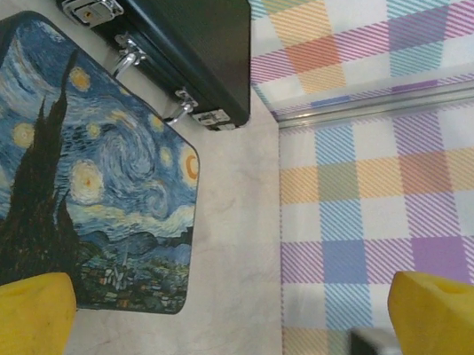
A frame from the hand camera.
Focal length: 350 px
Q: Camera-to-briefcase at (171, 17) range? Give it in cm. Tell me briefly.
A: It's about 29.9cm away.
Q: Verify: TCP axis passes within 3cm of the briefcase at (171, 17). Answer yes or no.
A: No
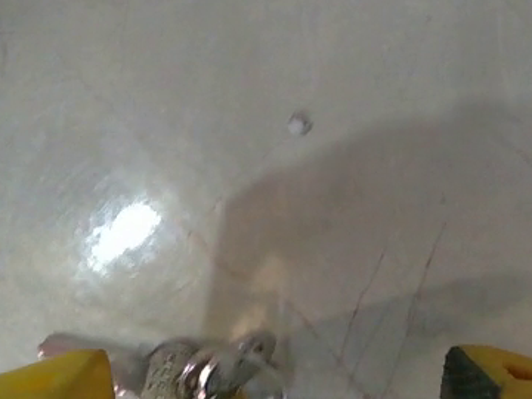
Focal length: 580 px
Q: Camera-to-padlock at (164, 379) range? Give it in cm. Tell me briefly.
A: It's about 11.4cm away.
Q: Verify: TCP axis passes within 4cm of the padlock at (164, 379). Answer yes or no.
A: Yes
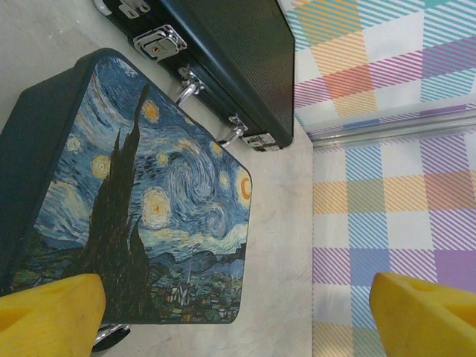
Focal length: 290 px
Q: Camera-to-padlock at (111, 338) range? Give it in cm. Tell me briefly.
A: It's about 18.2cm away.
